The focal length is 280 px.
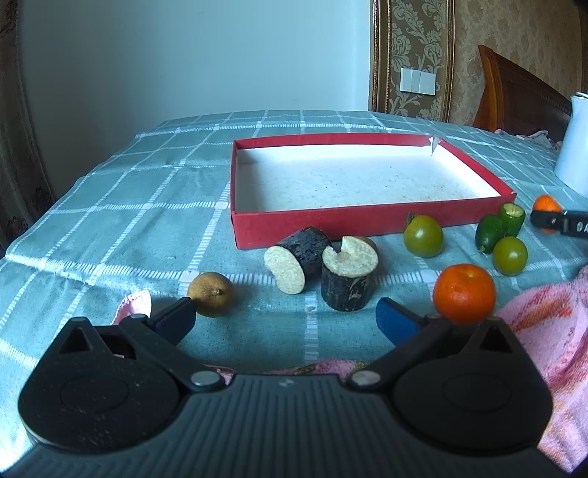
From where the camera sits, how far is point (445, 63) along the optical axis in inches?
30.13

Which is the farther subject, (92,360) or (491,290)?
(491,290)

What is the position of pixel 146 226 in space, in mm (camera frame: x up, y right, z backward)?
(7, -136, -241)

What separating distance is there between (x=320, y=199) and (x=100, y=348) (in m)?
0.230

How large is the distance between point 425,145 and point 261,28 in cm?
64.3

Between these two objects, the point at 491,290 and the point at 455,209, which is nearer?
the point at 491,290

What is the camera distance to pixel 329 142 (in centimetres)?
35.2

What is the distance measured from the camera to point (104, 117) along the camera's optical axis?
2.254ft

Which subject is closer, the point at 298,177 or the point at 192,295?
the point at 192,295

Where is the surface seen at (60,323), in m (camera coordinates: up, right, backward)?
(-0.066, -0.166, -0.142)

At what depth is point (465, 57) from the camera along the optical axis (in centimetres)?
80.3

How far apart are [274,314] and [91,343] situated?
4.37 inches

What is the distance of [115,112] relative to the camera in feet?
2.270

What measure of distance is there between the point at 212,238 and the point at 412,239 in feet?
0.528

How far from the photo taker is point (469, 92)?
2.964ft

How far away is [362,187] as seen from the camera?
0.288m

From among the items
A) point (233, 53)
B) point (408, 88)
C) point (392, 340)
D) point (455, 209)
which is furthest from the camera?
point (408, 88)

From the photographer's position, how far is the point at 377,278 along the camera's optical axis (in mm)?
184

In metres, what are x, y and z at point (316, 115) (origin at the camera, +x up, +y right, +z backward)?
(0.276, 0.070, -0.599)

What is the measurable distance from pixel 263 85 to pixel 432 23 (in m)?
0.675

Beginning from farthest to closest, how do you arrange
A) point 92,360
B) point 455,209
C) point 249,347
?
1. point 455,209
2. point 249,347
3. point 92,360

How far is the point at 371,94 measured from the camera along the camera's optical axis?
2.586 feet

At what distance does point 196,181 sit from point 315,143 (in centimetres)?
16.2
